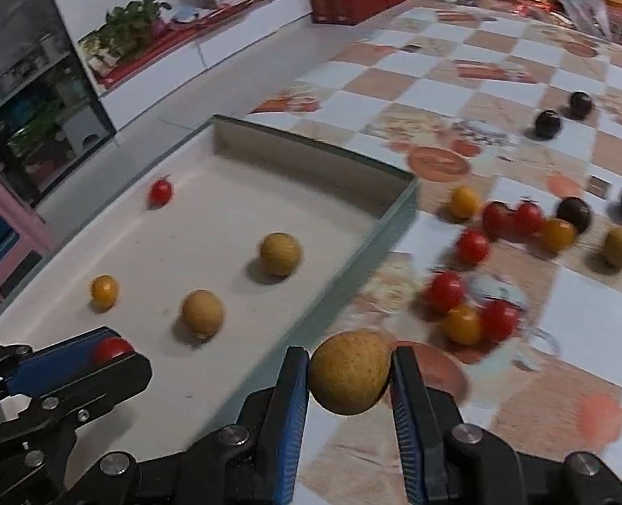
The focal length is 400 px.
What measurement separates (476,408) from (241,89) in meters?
1.787

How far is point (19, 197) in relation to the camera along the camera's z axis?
4.151ft

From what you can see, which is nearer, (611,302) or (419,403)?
(419,403)

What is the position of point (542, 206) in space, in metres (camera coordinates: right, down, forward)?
(0.165, -0.034, 0.249)

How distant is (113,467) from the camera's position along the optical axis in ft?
0.219

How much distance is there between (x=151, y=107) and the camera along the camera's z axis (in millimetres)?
1707

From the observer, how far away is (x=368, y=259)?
22.6cm

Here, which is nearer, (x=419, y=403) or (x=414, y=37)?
(x=419, y=403)

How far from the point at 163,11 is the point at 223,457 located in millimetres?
2171

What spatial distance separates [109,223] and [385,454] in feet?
0.896

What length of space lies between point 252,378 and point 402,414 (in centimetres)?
9.9

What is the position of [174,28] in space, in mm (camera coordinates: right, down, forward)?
(-718, -1130, 1706)

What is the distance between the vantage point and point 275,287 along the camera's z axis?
24.4cm

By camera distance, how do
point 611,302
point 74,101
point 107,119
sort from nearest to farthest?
point 611,302, point 74,101, point 107,119

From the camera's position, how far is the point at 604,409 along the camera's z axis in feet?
0.506

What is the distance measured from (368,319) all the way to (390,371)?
0.367ft

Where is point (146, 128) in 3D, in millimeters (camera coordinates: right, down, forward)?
(-765, -571, 1665)

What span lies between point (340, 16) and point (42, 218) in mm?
1929

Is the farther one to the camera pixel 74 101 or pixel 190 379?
pixel 74 101

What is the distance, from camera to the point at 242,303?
241mm

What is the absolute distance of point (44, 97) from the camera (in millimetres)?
1314

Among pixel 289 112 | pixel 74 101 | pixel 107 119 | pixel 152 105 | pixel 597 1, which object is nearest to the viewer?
pixel 289 112

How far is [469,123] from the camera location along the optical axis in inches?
12.93
